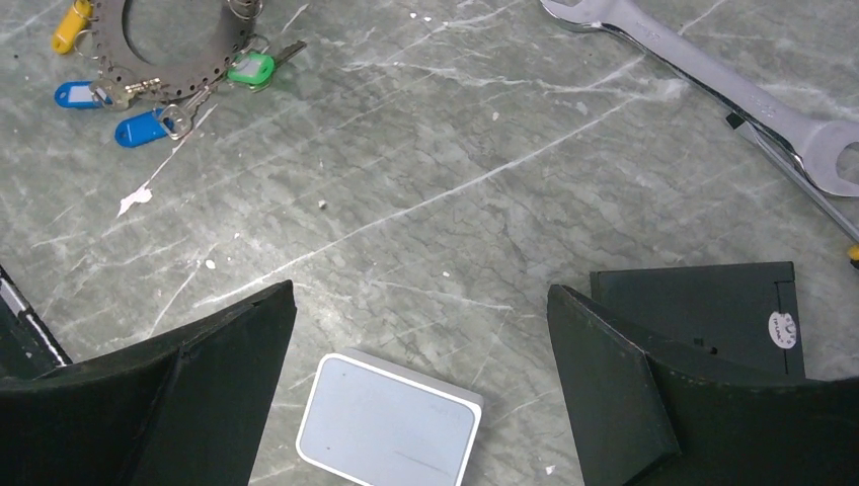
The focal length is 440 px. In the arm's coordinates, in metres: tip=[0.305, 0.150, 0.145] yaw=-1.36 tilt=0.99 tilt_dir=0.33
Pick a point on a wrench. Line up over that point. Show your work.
Wrench: pixel (709, 86)
Where the gripper would land: (467, 292)
Error right in the image ≈ 0.148 m
Error up in the image ≈ 0.123 m
Image right, in the arm's axes = (cos(yaw), sin(yaw)) = (cos(-1.36), sin(-1.36)) = (0.209, -0.978)
Image up, in the arm's axes = (-sin(yaw), cos(yaw)) = (0.978, 0.209)
Move = error right × image right + error up × image up = 0.148 × (0.209, -0.978) + 0.123 × (0.978, 0.209) = (0.151, -0.119) m
Target = tip + move = (0.305, 0.150) + (0.151, -0.119) = (0.456, 0.031) m
Distance to move = √(0.151² + (-0.119)²) = 0.192 m
Lined up to begin with (within 0.02 m)? 0.192 ≥ 0.02, so no
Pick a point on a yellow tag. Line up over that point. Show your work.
Yellow tag: pixel (71, 25)
Where the gripper would land: (467, 292)
Error right in the image ≈ -0.313 m
Error up in the image ≈ 0.210 m
Image right, in the arm's axes = (cos(yaw), sin(yaw)) = (cos(-1.36), sin(-1.36)) = (0.209, -0.978)
Image up, in the arm's axes = (-sin(yaw), cos(yaw)) = (0.978, 0.209)
Move = error right × image right + error up × image up = -0.313 × (0.209, -0.978) + 0.210 × (0.978, 0.209) = (0.140, 0.350) m
Target = tip + move = (0.305, 0.150) + (0.140, 0.350) = (0.445, 0.500) m
Distance to move = √(0.140² + 0.350²) = 0.377 m
Lined up to begin with (within 0.02 m)? 0.377 ≥ 0.02, so no
